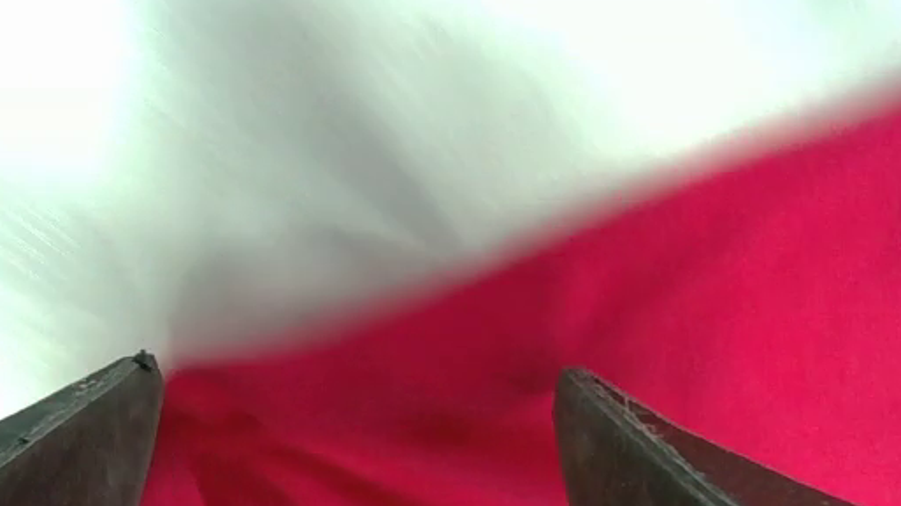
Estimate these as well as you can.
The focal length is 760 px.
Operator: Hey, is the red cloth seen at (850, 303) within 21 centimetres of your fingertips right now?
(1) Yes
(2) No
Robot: (1)
